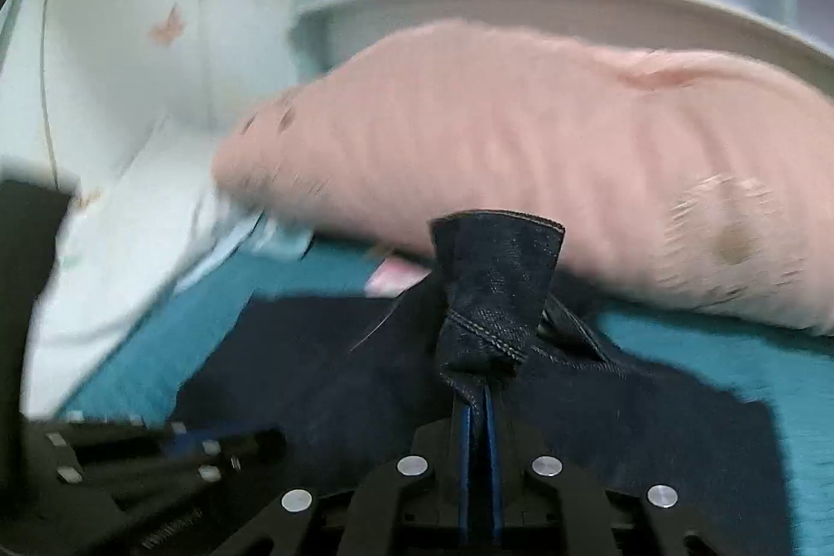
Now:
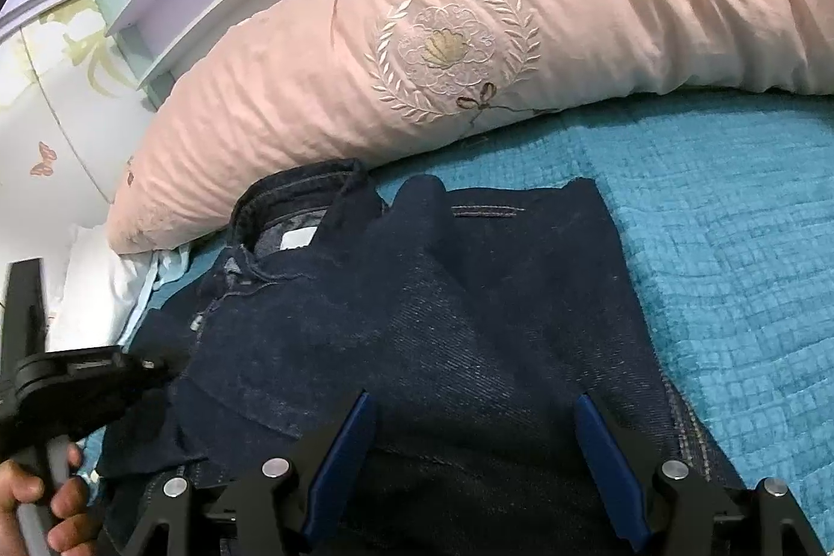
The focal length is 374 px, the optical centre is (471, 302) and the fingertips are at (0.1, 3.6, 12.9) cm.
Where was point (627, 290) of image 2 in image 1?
[781, 506]
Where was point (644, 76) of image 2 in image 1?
[821, 326]
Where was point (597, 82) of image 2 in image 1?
[796, 318]
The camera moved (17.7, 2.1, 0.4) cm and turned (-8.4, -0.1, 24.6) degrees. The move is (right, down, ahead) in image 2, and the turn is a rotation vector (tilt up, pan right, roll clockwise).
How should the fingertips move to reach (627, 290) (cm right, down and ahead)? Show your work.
Match in image 1: (781, 506)
Lens distortion: too large to triangulate
Depth ≈ 14.9 cm
Right of the camera ≈ 6.7 cm
Down from the camera ≈ -0.5 cm
From the fingertips = (right, down, depth) - fingertips = (6.7, -0.5, 14.9) - (0.1, 3.6, 12.9) = (6.6, -4.1, 2.0) cm
Would closing now pinch that exact spot? no
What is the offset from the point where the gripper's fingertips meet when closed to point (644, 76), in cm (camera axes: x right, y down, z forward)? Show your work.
Match in image 1: (821, 326)
Lens distortion: too large to triangulate
Depth ≈ 22.7 cm
Right of the camera ≈ 13.4 cm
Down from the camera ≈ -17.4 cm
From the fingertips = (right, down, depth) - fingertips = (13.4, -17.4, 22.7) - (0.1, 3.6, 12.9) = (13.3, -21.0, 9.8) cm
Would closing now pinch that exact spot? no
